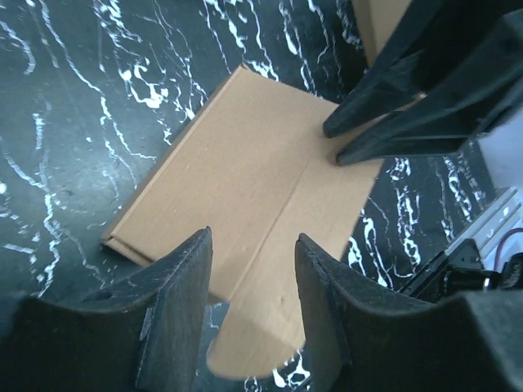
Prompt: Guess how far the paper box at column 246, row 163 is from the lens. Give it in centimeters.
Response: 22.8 centimetres

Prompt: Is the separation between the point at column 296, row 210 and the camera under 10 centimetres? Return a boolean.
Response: false

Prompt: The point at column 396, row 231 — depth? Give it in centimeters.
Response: 43.0 centimetres

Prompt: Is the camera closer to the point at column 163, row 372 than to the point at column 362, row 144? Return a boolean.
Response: true

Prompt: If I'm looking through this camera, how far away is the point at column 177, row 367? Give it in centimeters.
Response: 8.5 centimetres

